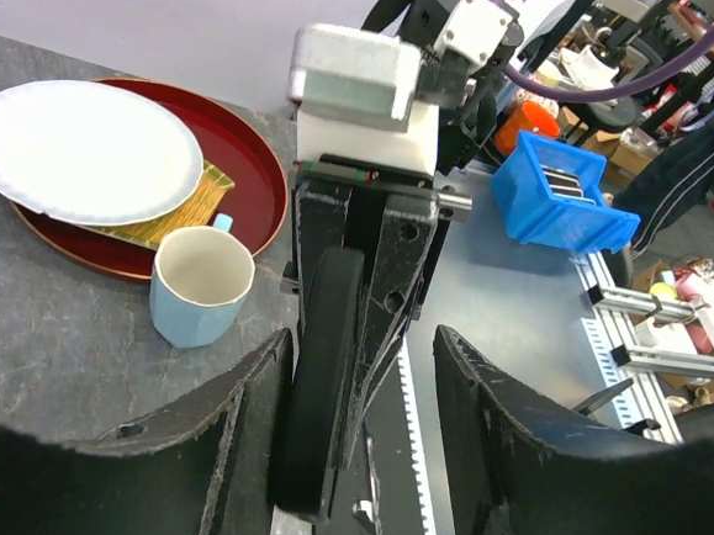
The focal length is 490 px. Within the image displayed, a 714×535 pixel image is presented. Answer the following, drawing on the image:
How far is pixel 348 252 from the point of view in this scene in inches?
5.54

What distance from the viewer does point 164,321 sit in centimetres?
43.5

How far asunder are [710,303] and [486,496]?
1.02m

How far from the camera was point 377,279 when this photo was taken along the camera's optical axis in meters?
0.21

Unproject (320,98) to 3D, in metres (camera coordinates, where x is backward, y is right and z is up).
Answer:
(-0.158, -0.012, 0.055)

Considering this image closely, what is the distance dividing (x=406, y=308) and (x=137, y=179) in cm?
40.0

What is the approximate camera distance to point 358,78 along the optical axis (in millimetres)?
155

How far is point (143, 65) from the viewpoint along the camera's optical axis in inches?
27.09

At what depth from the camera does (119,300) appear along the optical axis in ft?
1.57

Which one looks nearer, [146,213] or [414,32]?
[414,32]

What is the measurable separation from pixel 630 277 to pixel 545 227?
30.2 centimetres

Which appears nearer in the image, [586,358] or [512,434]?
[512,434]

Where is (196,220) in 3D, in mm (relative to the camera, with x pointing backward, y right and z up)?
(-531, -175, 52)

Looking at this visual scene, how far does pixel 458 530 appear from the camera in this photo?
4.25 inches

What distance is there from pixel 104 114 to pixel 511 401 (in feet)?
1.90

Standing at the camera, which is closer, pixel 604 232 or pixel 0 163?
pixel 0 163

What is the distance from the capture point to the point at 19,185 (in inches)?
17.09

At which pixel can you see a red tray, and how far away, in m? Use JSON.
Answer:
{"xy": [257, 181], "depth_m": 0.639}
